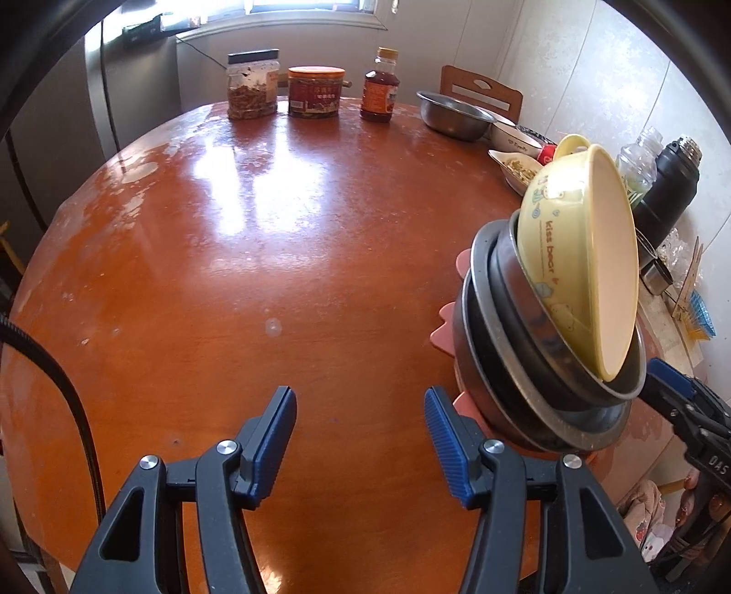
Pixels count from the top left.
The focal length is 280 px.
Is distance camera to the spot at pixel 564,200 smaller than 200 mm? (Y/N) Y
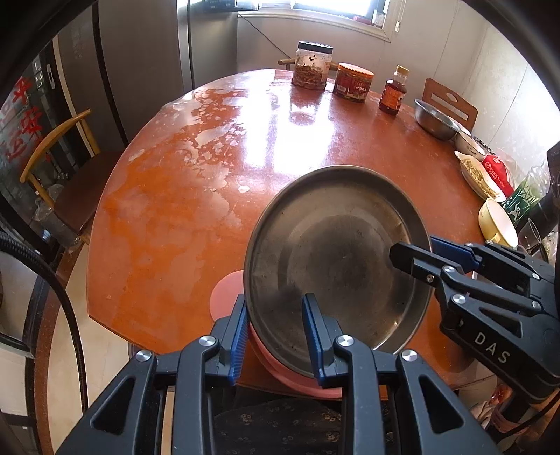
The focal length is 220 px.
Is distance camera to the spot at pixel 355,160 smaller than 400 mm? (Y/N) Y
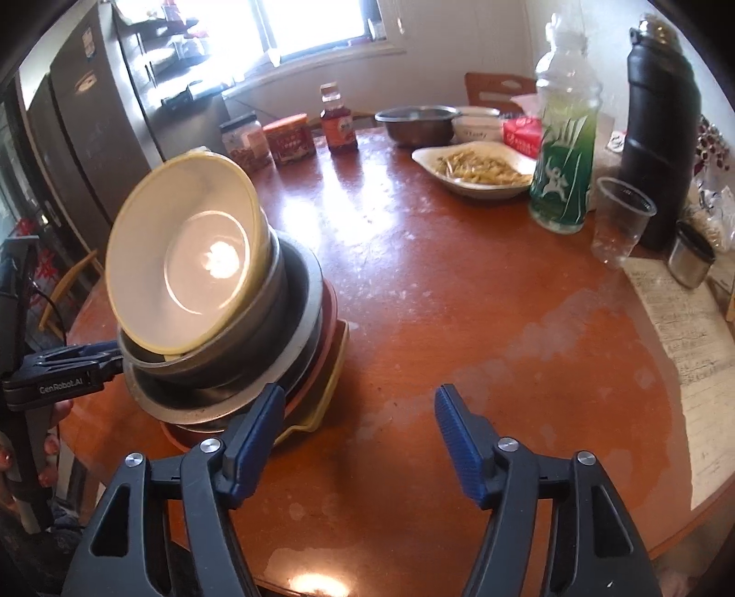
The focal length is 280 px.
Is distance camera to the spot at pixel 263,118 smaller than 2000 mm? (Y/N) Y
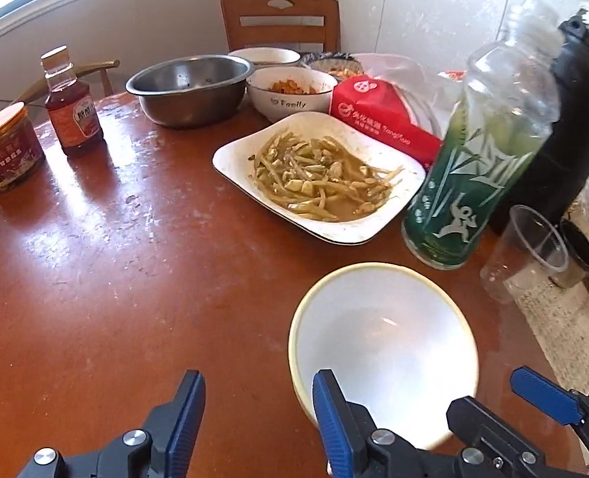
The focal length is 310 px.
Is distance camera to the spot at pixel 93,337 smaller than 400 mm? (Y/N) Y
